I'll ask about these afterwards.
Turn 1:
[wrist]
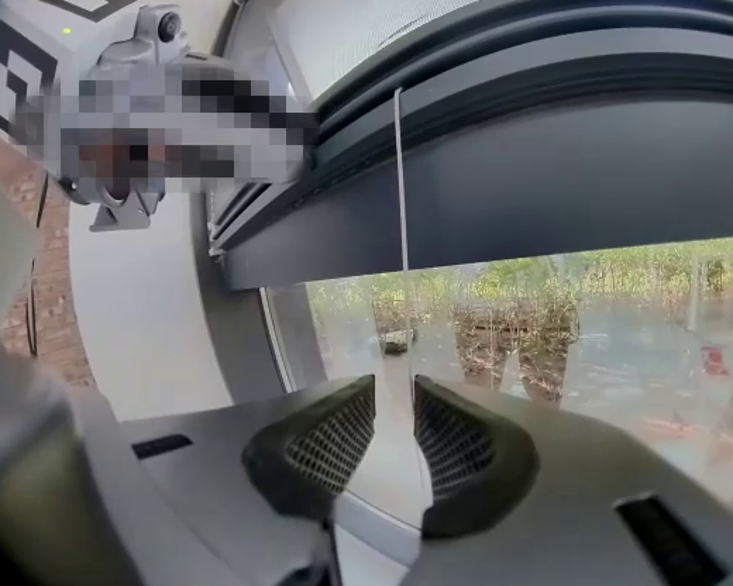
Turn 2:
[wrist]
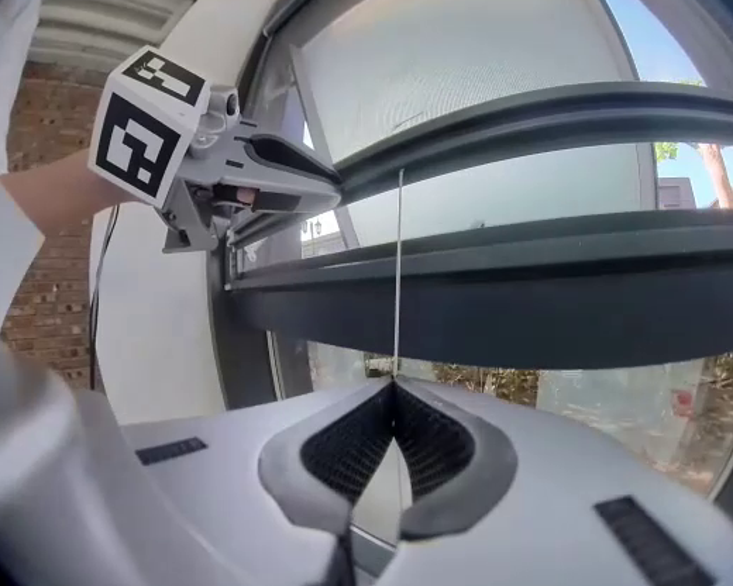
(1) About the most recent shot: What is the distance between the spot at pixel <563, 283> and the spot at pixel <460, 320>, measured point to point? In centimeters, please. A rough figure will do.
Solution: A string stretched from the spot at pixel <563, 283> to the spot at pixel <460, 320> would measure 7 cm.
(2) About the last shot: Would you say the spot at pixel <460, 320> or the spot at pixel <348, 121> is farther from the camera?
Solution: When the spot at pixel <460, 320> and the spot at pixel <348, 121> are compared by camera distance, the farther is the spot at pixel <348, 121>.
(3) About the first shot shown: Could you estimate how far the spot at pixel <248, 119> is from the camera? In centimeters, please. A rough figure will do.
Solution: In camera coordinates, the spot at pixel <248, 119> has a depth of 8 cm.
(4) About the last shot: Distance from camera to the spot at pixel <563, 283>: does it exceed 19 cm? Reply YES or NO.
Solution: NO
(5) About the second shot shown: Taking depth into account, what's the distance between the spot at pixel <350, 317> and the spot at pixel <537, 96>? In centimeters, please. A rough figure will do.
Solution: The distance of the spot at pixel <350, 317> from the spot at pixel <537, 96> is about 23 cm.
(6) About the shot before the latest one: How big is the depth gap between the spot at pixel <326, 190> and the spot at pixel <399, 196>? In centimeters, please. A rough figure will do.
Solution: From the viewpoint, the spot at pixel <326, 190> is farther than the spot at pixel <399, 196> by approximately 4 cm.
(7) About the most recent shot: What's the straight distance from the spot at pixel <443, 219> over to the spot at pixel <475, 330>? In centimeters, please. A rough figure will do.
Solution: The segment joining the spot at pixel <443, 219> and the spot at pixel <475, 330> has a length of 41 cm.
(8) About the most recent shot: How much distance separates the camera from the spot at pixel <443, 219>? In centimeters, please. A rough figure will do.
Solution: Along the camera's viewing axis, the spot at pixel <443, 219> is 48 cm out.
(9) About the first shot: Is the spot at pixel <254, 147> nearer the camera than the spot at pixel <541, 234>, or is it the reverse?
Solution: Of the spot at pixel <254, 147> and the spot at pixel <541, 234>, the lower depth value goes to the spot at pixel <541, 234>.
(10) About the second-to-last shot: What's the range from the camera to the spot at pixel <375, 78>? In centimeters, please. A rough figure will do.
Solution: Measured from the camera, the spot at pixel <375, 78> is 8 cm away.
